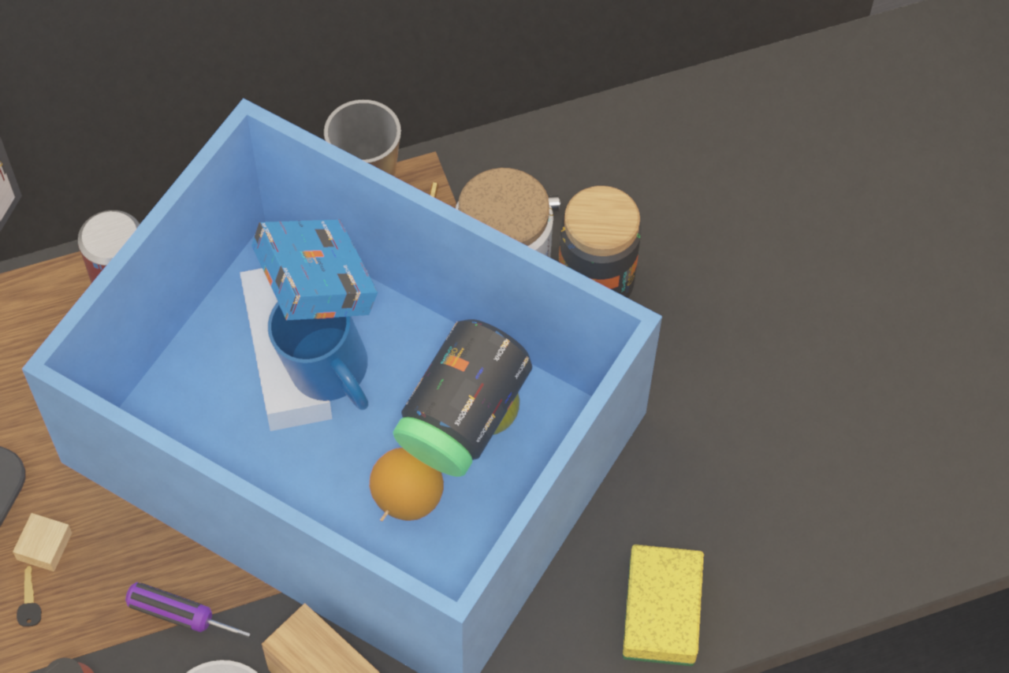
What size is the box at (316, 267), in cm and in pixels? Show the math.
Physical span ≈ 8.0 cm
Endpoints: (264, 271), (363, 265)
Apparent span = √((363 − 264)² + (271 − 265)²) = 99 px
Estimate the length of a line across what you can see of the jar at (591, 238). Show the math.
Physical span ≈ 6.7 cm
Endpoints: (560, 234), (638, 245)
Apparent span = √((638 − 560)² + (245 − 234)²) = 79 px
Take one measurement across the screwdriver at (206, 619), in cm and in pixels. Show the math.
Physical span ≈ 10.6 cm
Endpoints: (127, 592), (249, 635)
Apparent span = √((249 − 127)² + (635 − 592)²) = 129 px
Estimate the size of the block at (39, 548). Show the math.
Physical span ≈ 4.0 cm
Endpoints: (32, 564), (52, 520)
Apparent span = √((52 − 32)² + (564 − 520)²) = 48 px
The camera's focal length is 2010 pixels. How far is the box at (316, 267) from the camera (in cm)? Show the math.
Distance from the camera = focal length × physical span ÷ apparent span = 2010 × 8.0 ÷ 99 = 162.4 cm
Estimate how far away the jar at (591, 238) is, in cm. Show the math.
Distance from the camera = focal length × physical span ÷ apparent span = 2010 × 6.7 ÷ 79 = 170.5 cm
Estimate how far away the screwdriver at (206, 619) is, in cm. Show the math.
Distance from the camera = focal length × physical span ÷ apparent span = 2010 × 10.6 ÷ 129 = 165.2 cm
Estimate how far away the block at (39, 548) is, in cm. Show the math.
Distance from the camera = focal length × physical span ÷ apparent span = 2010 × 4.0 ÷ 48 = 167.5 cm
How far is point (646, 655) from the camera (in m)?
1.61
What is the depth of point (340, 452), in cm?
170.5
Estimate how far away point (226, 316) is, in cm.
176.7
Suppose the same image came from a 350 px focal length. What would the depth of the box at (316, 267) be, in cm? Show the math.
Distance from the camera = focal length × physical span ÷ apparent span = 350 × 8.0 ÷ 99 = 28.3 cm
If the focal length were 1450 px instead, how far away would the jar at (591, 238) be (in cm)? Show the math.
Distance from the camera = focal length × physical span ÷ apparent span = 1450 × 6.7 ÷ 79 = 123.0 cm
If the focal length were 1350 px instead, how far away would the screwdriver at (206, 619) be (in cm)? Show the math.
Distance from the camera = focal length × physical span ÷ apparent span = 1350 × 10.6 ÷ 129 = 110.9 cm
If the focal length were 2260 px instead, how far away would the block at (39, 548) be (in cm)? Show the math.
Distance from the camera = focal length × physical span ÷ apparent span = 2260 × 4.0 ÷ 48 = 188.3 cm
